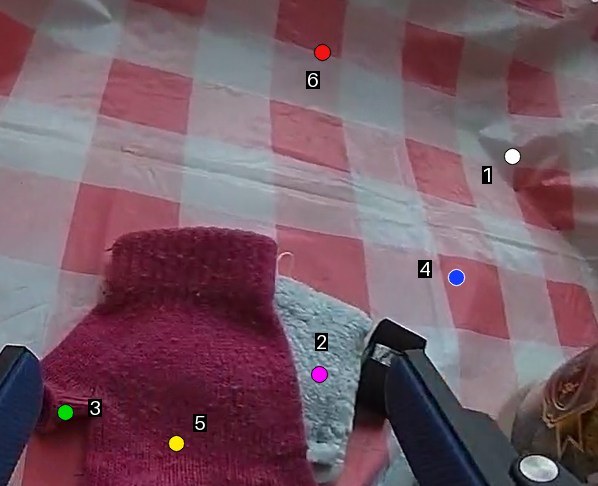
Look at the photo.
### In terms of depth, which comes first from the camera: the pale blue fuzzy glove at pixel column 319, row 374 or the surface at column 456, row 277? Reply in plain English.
The pale blue fuzzy glove at pixel column 319, row 374, it seems.

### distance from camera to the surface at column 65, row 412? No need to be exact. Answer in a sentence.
I'd say 0.20 m.

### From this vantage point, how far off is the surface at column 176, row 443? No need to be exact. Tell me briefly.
Roughly 0.21 m.

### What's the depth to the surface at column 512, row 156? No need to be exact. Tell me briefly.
Approximately 0.45 m.

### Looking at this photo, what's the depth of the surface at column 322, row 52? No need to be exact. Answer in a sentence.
That's 0.41 m.

